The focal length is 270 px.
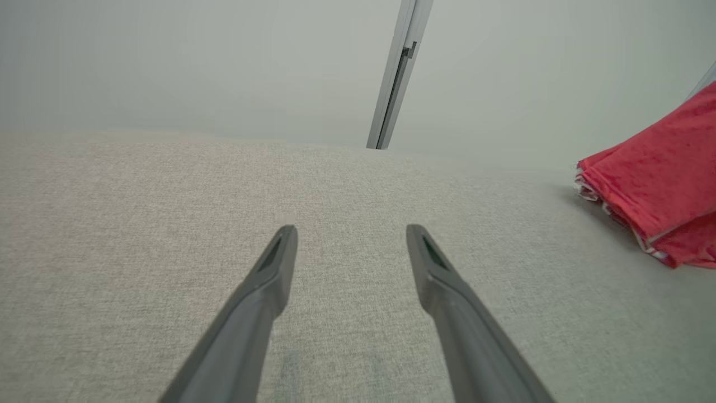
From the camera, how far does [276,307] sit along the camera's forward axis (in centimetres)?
7.9

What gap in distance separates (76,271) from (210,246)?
7.6 cm

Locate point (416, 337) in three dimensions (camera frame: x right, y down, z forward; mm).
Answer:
(36, 78, 171)

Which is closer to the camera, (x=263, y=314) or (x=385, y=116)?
(x=263, y=314)

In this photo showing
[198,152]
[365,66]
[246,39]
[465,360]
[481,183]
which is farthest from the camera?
[365,66]

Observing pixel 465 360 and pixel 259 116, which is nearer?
pixel 465 360

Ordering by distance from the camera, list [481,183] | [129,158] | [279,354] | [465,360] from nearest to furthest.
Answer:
[465,360] → [279,354] → [129,158] → [481,183]

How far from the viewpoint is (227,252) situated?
0.632 ft

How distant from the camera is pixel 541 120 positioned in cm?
79.4

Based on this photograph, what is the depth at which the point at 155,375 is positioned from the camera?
0.419ft

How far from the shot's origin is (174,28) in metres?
0.496

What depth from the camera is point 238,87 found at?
0.583 m

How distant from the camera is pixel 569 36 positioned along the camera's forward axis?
0.659 meters

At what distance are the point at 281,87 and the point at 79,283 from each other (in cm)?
54.9

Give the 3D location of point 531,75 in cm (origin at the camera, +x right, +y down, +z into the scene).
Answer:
(45.1, -36.2, 70.5)

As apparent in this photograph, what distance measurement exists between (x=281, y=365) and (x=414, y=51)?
677 mm

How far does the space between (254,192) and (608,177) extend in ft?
1.529

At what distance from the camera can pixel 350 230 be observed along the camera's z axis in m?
0.236

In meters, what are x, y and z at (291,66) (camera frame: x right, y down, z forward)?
(-0.144, -0.314, 0.579)

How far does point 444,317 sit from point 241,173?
263 millimetres

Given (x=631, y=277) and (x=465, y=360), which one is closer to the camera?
(x=465, y=360)

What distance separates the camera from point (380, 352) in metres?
0.159

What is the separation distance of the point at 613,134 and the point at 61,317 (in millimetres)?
1279
